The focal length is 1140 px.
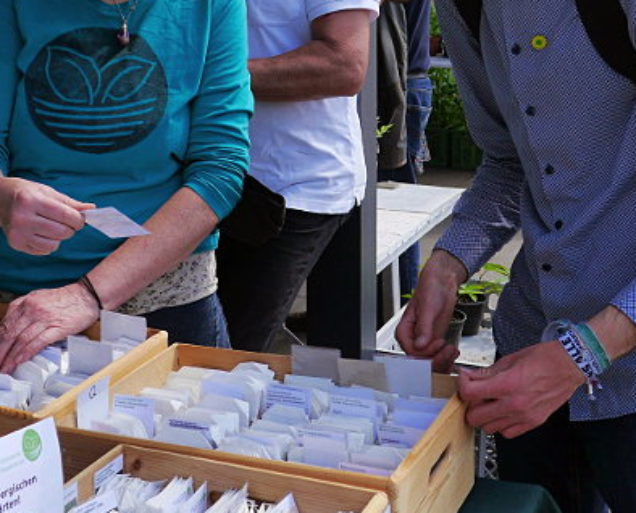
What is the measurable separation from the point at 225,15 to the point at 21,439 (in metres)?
1.06

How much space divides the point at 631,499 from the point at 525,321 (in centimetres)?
31

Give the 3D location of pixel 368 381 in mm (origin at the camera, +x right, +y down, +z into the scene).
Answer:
(73, 181, 1665)

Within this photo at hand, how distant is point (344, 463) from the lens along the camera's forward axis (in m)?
1.44

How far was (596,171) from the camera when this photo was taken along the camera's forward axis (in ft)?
5.30

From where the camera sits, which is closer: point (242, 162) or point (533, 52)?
point (533, 52)

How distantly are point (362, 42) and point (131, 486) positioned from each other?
58.4 inches

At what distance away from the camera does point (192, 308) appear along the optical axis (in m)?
2.19

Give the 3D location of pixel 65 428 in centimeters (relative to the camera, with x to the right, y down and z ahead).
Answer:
(-33, 22, 150)

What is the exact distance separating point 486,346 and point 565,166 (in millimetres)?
2400

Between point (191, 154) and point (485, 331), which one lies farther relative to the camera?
point (485, 331)

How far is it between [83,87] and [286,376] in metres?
0.66

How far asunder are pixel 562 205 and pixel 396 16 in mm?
2824

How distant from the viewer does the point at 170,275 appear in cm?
212

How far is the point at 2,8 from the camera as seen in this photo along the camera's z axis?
2013 mm

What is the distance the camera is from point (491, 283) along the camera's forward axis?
409 cm

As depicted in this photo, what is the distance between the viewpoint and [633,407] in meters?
1.67

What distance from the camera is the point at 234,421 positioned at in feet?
5.01

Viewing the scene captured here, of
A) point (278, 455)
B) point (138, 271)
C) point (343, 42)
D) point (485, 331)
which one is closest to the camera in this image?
point (278, 455)

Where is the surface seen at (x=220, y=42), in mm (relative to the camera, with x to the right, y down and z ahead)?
(-179, -392, 2057)

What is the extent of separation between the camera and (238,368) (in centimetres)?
172

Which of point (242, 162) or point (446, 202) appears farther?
point (446, 202)

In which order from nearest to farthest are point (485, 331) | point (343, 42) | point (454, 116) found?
point (343, 42) < point (485, 331) < point (454, 116)
